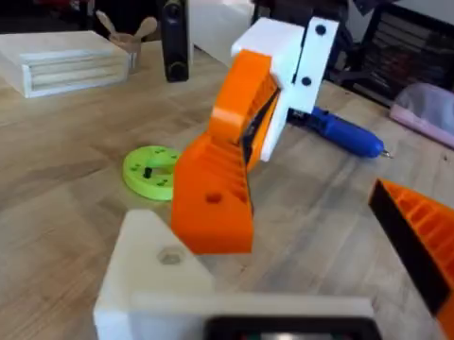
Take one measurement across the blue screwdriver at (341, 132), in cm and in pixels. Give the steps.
Physical span ≈ 4.4 cm
Opposite edges: (336, 144), (347, 122)
Span in pixels = √((347 - 336)² + (144 - 122)²) = 25 px
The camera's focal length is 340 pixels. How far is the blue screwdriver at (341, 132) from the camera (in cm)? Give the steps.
Depth = focal length × physical span / span in pixels = 340 × 4.4 / 25 = 59.8 cm
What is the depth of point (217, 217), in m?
0.142
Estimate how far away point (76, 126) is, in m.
0.490
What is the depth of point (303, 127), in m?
0.670
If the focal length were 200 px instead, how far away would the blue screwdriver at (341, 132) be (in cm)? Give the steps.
Depth = focal length × physical span / span in pixels = 200 × 4.4 / 25 = 35.2 cm
